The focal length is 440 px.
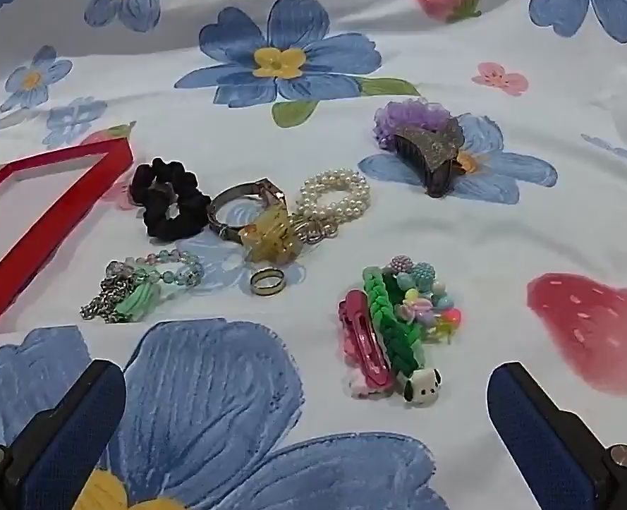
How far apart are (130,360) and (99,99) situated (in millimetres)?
501

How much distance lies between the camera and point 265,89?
52.7 centimetres

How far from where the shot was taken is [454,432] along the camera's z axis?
0.18 metres

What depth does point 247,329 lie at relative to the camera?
22.7 cm

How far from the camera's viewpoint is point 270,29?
1.951ft

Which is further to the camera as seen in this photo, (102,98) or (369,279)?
(102,98)

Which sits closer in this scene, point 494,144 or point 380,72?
point 494,144

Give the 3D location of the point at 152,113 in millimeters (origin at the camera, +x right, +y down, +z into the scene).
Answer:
(-205, -180, 507)

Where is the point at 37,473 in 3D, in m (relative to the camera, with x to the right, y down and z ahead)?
(-0.052, 0.043, 0.063)

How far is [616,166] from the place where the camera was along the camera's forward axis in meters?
0.36

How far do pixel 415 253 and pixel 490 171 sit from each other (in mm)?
137

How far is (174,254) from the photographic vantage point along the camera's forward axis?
308mm

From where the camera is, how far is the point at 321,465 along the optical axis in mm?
171

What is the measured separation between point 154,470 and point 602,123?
594mm

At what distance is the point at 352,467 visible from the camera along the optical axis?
0.17 meters

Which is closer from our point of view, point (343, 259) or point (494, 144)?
point (343, 259)

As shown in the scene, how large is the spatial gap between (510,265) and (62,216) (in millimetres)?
358
